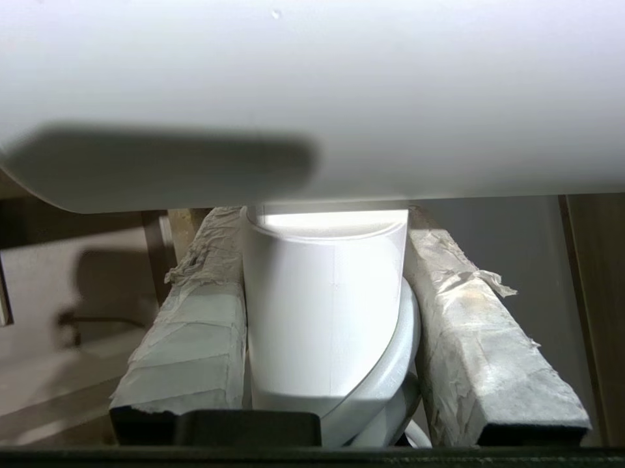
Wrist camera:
[request] Identify whichever of the spot at (563, 311) and the spot at (149, 296) lies farther from the camera.
[reply] That would be the spot at (563, 311).
[request] Distance from the spot at (578, 372) to the spot at (565, 262) in m?
[reply] Estimated: 0.287 m.
[request] how about the spot at (578, 372), is it farther than 0.8 m from the camera
Return a boolean.
[reply] True
[request] Going by depth from the camera, is the spot at (41, 405) the nearer one relative to the spot at (596, 372)? Return a boolean.
[reply] True
[request] what's the real distance the spot at (517, 273) to the spot at (596, 372)
Report lengths in m.
[reply] Looks like 0.371 m.
[request] How far off is the spot at (565, 262) from whoever took this picture in m?
[reply] Approximately 1.132 m.
